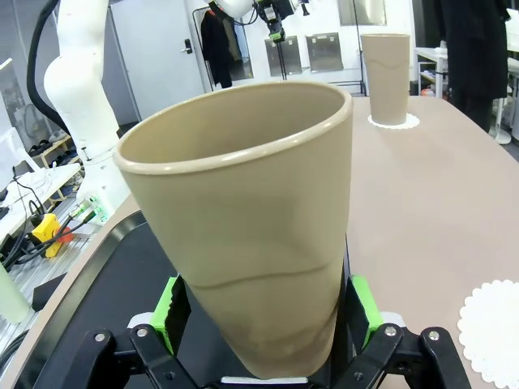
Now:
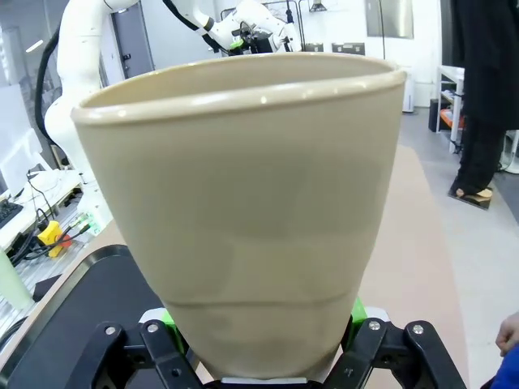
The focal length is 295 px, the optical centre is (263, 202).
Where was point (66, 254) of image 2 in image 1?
[66, 251]
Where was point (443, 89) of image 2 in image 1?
[422, 70]
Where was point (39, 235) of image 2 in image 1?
[33, 230]
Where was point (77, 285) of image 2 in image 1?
[107, 263]
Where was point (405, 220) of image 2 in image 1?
[474, 146]
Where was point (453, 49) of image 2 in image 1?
[426, 31]
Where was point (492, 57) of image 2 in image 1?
[475, 29]
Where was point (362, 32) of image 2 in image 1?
[335, 22]
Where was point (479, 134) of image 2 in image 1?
[468, 105]
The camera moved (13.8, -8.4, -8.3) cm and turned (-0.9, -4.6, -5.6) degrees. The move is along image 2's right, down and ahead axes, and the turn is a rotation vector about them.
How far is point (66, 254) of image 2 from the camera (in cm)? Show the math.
Match in image 1: (66, 251)
Lens distortion: too large to triangulate
Depth ≈ 69.4 cm
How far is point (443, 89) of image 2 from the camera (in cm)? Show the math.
Match in image 1: (422, 70)
Lens distortion: too large to triangulate
Depth ≈ 250.3 cm
